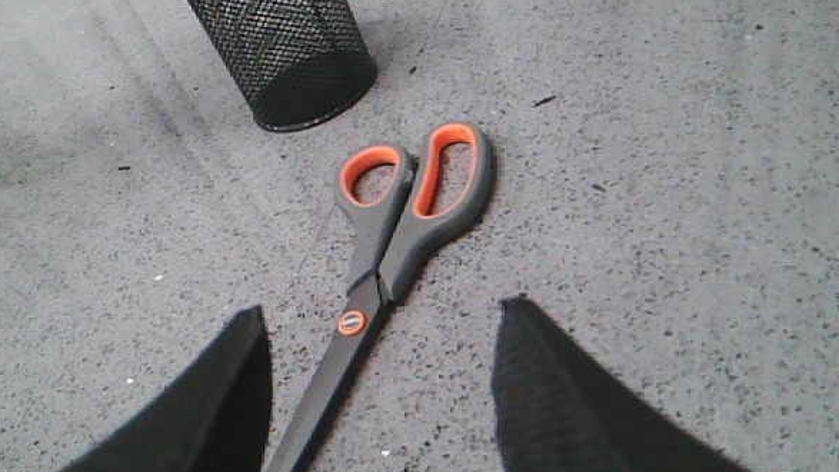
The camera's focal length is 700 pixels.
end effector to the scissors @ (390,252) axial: 15.8 centimetres
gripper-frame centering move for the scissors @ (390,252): right: 0.3 centimetres, down: 6.4 centimetres
